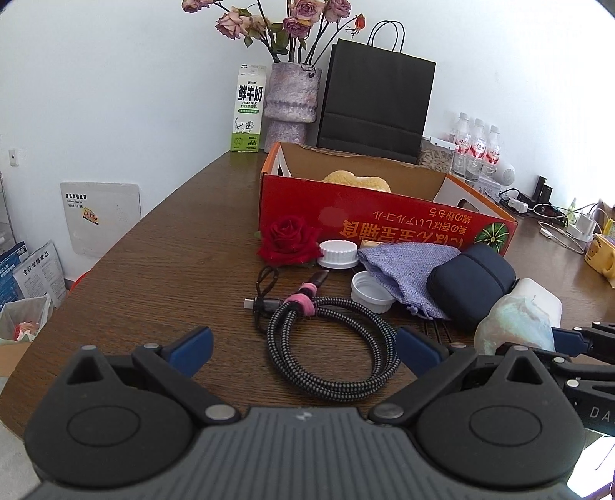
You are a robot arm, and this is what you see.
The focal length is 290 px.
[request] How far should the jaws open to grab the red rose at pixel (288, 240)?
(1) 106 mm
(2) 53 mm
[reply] 2
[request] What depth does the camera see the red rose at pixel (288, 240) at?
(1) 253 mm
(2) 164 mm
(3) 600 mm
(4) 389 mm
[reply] 1
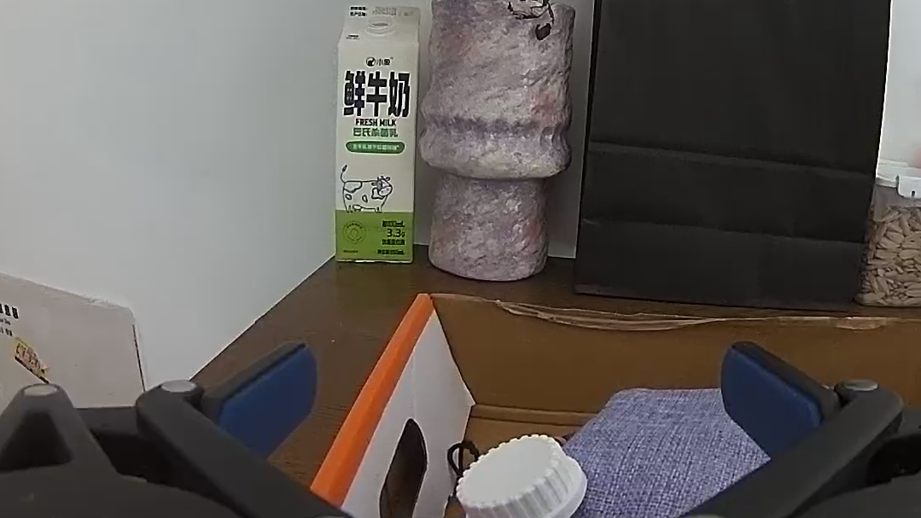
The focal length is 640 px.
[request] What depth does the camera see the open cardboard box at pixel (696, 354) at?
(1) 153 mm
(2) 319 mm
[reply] 2
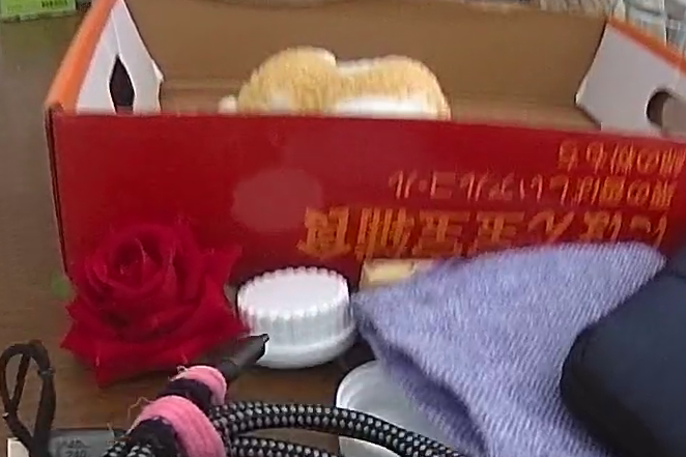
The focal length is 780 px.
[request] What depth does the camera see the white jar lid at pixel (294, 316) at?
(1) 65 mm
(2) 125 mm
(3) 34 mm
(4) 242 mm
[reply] 4
